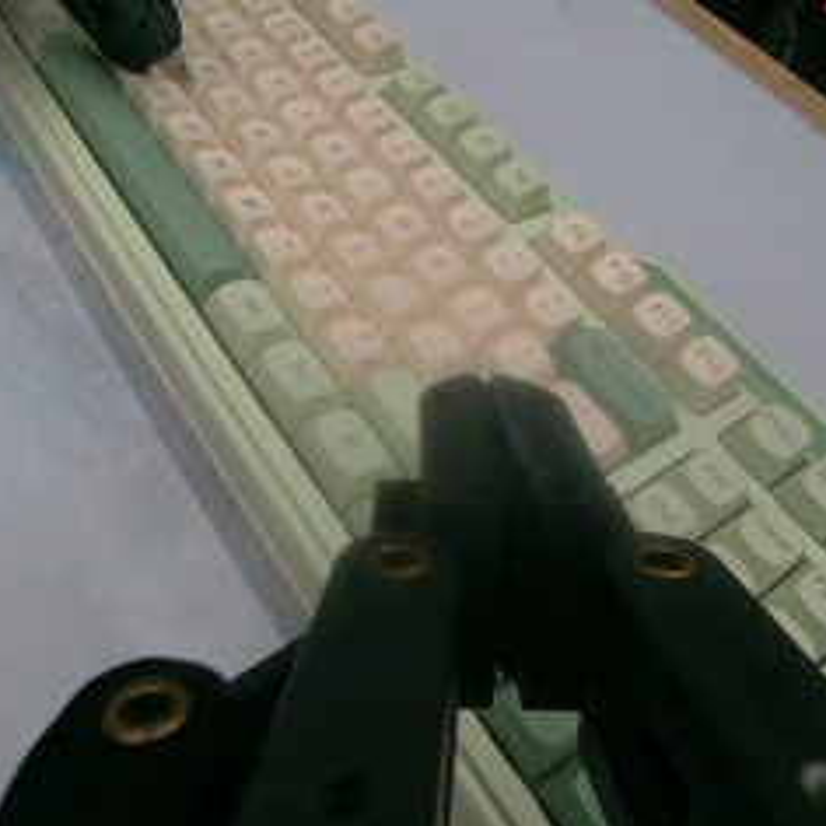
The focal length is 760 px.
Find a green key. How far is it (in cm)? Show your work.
Position in the image: (596, 358)
Opposite edges: (576, 336), (663, 436)
Span in the image = √((663 − 576)² + (436 − 336)²) = 133 px
True span ≈ 3.6 cm
Distance = focal length × true span ÷ span in the image = 760 × 3.6 ÷ 133 = 20.6 cm
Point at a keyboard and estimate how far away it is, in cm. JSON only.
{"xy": [344, 253], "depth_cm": 21.4}
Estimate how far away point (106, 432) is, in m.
0.195
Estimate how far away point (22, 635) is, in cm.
16.1
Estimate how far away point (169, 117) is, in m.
0.231
